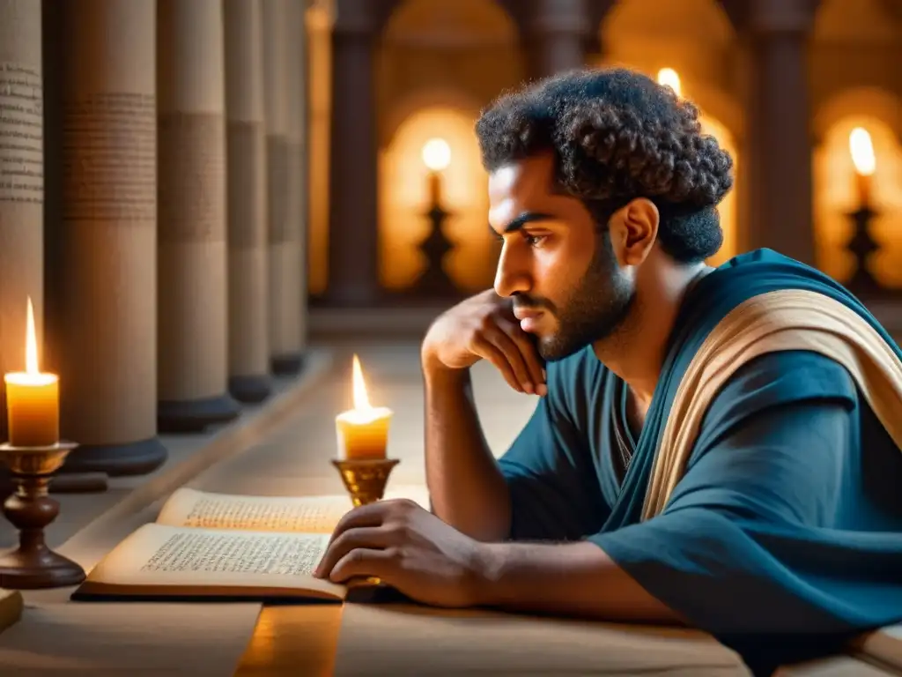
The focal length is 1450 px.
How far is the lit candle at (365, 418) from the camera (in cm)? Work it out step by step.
Endpoints: (357, 355), (343, 460)
Real span: about 24.1 cm
Span in pixels = sqrt((357 - 343)^2 + (460 - 355)^2) = 106 px
Depth = focal length * real span / span in pixels = 1450 * 24.1 / 106 = 329.7 cm
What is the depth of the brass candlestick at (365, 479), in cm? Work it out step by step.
Endpoints: (331, 461), (399, 461)
Real span: about 15.6 cm
Span in pixels = 399 - 331 = 68 px
Depth = focal length * real span / span in pixels = 1450 * 15.6 / 68 = 332.6 cm
